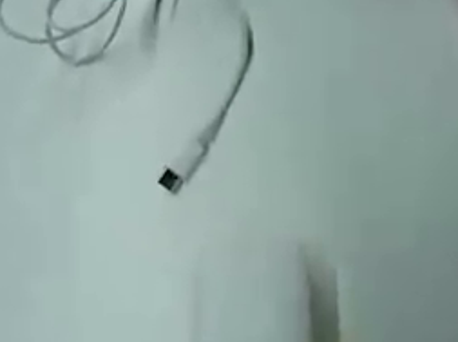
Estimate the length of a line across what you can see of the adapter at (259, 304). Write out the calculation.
Physical size ≈ 3.2 cm
Edge pixels: (194, 304), (310, 304)
Size in the image = 310 - 194 = 116 px
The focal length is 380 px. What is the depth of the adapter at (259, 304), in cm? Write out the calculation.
Depth = focal length · physical size / size in the image = 380 · 3.2 / 116 = 10.5 cm
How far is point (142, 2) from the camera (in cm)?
22.5
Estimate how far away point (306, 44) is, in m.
0.197
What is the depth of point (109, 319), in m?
0.139
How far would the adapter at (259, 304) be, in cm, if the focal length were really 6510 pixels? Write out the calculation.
Depth = focal length · physical size / size in the image = 6510 · 3.2 / 116 = 179.6 cm
